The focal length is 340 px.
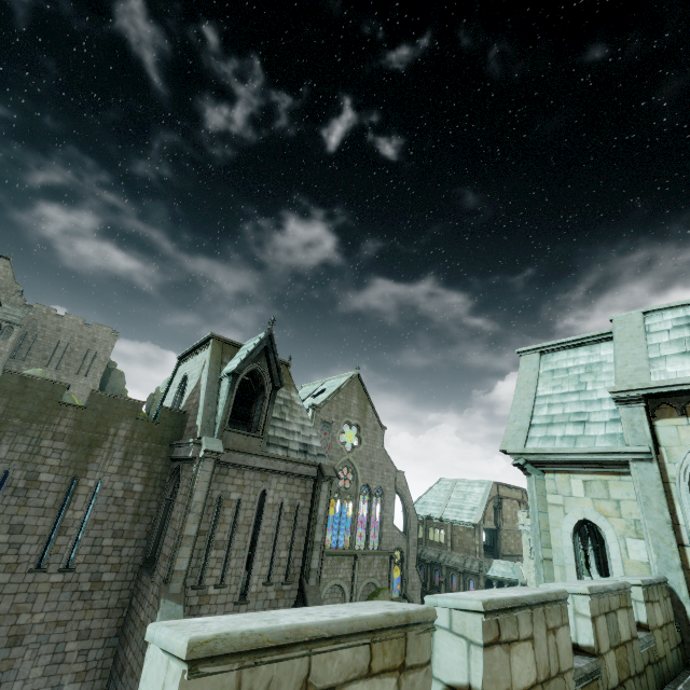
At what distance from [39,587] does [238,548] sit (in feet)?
24.9

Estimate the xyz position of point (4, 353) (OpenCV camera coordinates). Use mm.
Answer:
(-38298, 910, 38844)

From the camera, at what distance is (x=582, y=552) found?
11.7 m

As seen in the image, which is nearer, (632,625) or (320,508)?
(632,625)

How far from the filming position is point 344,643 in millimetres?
2268

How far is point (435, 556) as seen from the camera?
48.4 meters

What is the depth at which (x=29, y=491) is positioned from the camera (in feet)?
46.6

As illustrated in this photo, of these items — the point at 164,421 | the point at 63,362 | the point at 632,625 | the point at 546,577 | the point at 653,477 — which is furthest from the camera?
the point at 63,362

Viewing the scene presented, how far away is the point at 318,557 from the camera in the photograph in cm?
1762

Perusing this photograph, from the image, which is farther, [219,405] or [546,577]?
[219,405]

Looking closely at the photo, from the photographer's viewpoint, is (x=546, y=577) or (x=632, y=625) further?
(x=546, y=577)

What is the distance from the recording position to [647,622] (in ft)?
20.3

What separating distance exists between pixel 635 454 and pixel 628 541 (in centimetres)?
218

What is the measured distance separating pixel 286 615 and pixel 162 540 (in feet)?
55.1

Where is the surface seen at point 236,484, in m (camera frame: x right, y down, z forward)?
(-5.13, 6.61, 16.34)

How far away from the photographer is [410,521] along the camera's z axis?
44.4 meters

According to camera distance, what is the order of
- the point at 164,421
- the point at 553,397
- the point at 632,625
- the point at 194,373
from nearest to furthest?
the point at 632,625
the point at 553,397
the point at 164,421
the point at 194,373

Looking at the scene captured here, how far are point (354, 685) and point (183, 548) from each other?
14.7 meters

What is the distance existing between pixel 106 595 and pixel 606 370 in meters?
21.7

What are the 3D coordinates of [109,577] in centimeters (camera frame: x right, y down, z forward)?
(-1036, 1022, 1517)

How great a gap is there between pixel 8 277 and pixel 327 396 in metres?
46.3

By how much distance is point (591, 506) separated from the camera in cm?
944

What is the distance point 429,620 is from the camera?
278 centimetres
